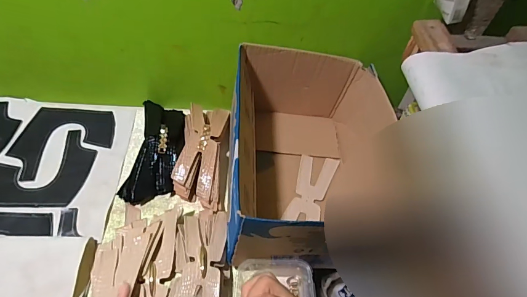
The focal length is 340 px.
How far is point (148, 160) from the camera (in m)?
0.648
